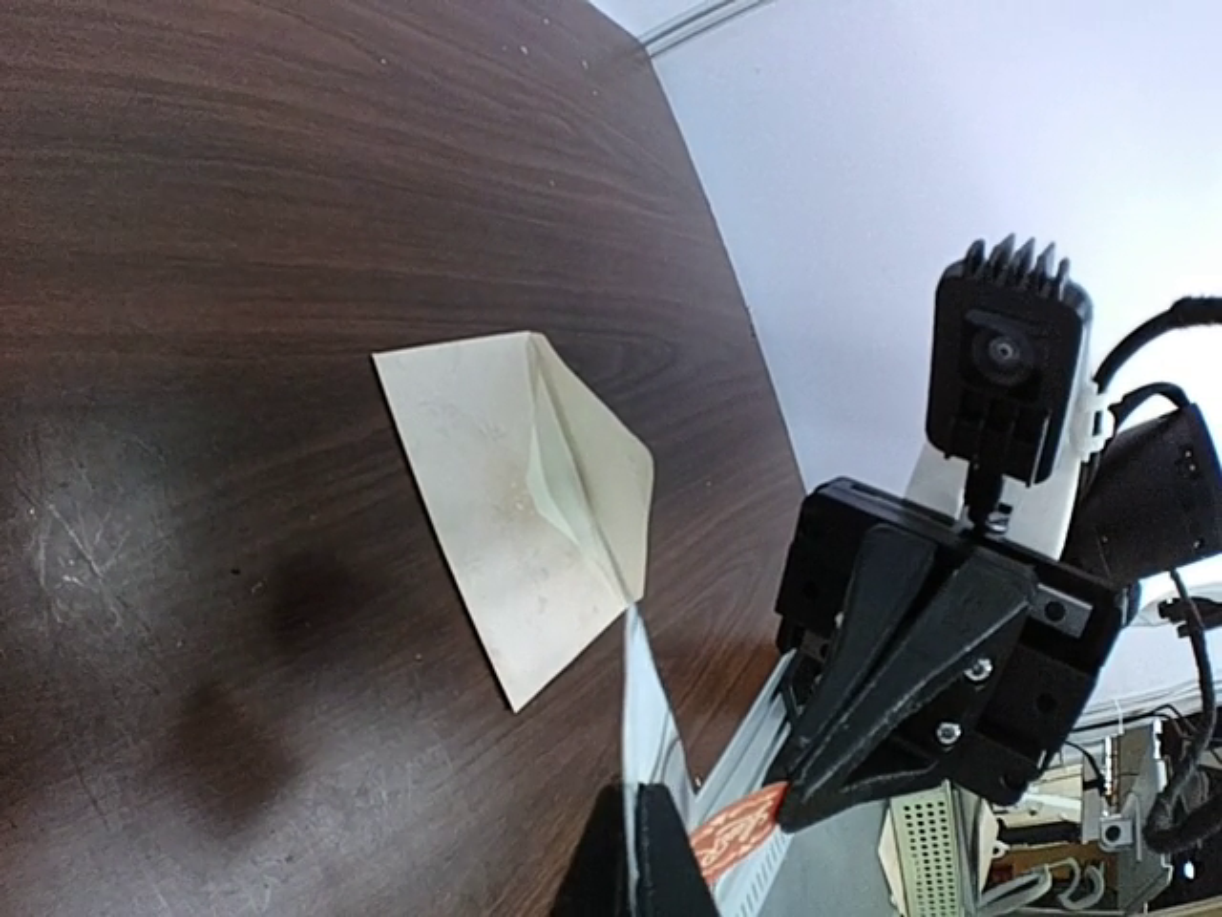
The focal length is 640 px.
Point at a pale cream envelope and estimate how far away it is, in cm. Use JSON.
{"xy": [531, 476], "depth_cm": 31.0}
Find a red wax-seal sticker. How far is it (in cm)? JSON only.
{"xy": [736, 831], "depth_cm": 10.3}
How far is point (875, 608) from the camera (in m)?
0.137
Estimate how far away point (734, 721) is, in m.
0.434
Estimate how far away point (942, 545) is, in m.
0.152
